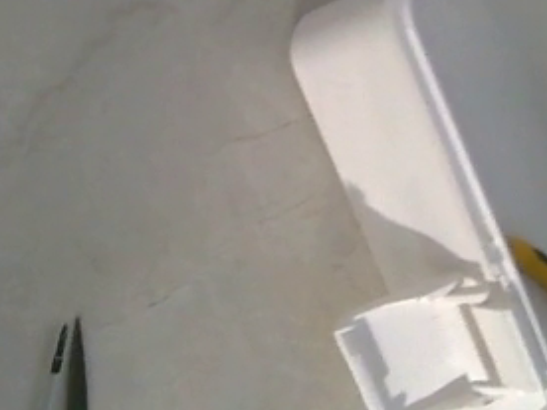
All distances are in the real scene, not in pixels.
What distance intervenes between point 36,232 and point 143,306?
0.045m

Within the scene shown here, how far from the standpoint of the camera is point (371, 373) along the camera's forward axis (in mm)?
288

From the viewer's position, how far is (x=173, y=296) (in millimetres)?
273

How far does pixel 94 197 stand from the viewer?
0.845 ft

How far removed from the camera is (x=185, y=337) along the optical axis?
275 millimetres

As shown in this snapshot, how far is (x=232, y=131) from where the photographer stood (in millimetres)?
289

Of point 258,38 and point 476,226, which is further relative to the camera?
point 258,38

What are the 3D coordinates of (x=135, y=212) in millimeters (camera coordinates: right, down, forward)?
(-47, 2, 266)

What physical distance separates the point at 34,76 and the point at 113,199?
0.049 meters

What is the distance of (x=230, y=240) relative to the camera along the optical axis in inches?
11.32

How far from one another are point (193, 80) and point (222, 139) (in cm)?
2.5

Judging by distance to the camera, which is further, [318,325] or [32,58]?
[318,325]

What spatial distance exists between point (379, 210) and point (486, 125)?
0.307 feet

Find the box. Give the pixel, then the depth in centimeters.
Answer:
[371,143], 28.3 centimeters

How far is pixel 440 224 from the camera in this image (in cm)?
27.3

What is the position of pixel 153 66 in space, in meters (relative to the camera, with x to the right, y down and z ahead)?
(-0.043, -0.049, 0.271)

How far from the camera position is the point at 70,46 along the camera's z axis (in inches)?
9.99
